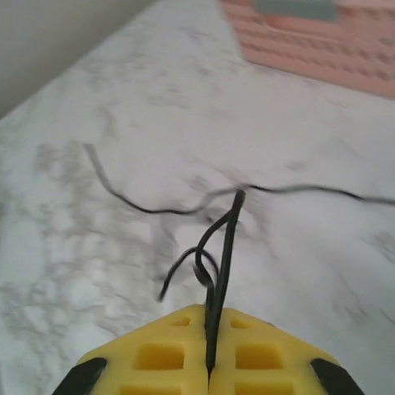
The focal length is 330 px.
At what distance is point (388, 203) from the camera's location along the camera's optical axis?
0.668ft

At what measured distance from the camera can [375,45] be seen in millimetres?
219

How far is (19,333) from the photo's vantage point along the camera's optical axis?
0.26m

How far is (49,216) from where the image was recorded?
13.22 inches

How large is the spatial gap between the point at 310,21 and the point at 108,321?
10.46 inches

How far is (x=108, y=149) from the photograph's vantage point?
36.5 centimetres

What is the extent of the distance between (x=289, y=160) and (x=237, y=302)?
0.390 feet

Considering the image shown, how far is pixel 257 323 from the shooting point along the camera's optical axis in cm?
7.9

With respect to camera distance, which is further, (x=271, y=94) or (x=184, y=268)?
(x=271, y=94)

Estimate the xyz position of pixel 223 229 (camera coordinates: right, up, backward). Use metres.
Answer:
(0.019, -0.024, -0.242)

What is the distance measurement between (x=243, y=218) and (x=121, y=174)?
0.479 ft

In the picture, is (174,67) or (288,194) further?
(174,67)

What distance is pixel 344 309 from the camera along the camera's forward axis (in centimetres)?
17.9

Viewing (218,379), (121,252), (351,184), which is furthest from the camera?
(121,252)

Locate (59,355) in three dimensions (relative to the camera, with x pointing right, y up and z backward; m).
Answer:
(-0.100, -0.115, -0.236)

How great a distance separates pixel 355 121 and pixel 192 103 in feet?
0.56

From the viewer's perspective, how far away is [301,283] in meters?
0.20
